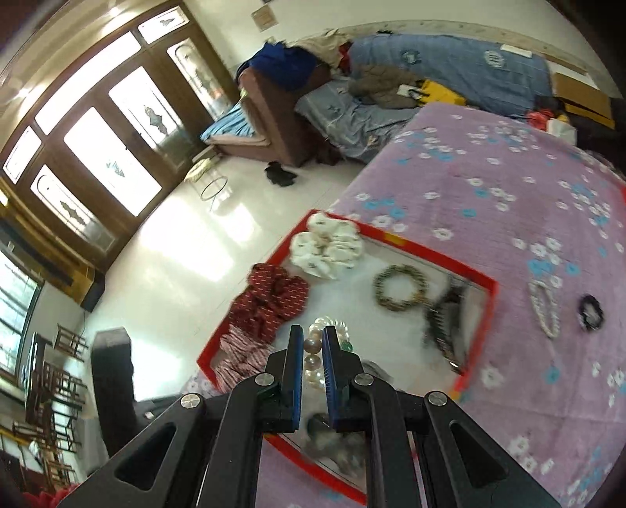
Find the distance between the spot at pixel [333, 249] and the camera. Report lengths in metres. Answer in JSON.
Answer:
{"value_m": 0.29}
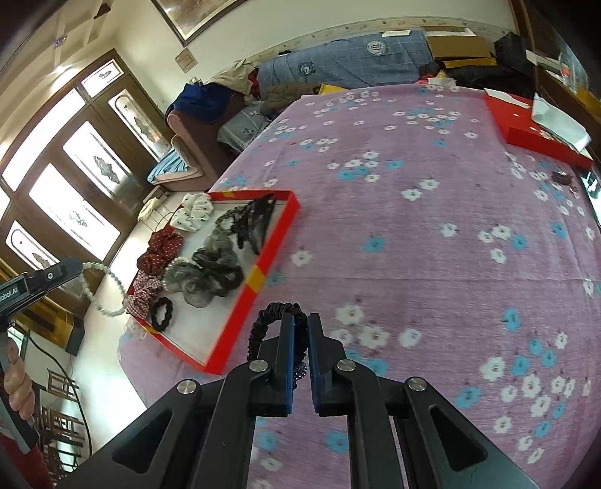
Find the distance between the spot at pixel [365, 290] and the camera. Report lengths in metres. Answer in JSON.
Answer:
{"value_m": 0.23}
